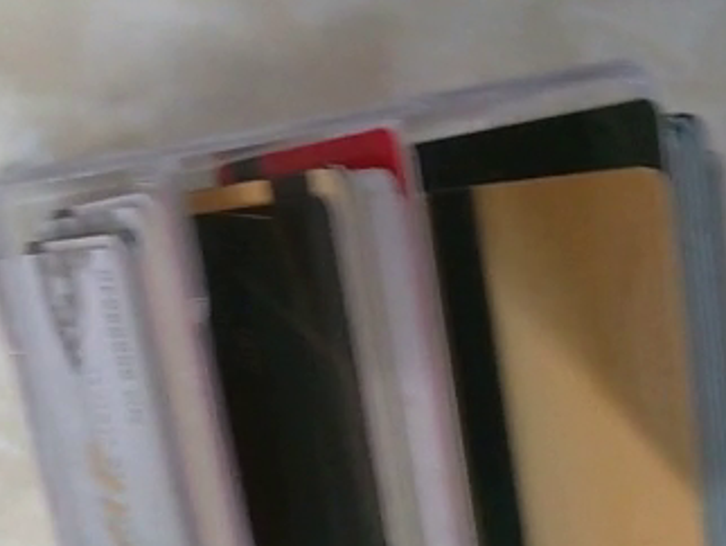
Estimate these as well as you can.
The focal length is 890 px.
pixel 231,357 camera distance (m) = 0.130
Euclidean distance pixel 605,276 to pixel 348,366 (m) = 0.037
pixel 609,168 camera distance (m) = 0.107
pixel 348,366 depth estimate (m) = 0.122
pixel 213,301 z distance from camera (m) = 0.130
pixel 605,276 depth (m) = 0.109
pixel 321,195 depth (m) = 0.120
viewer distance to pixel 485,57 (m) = 0.180
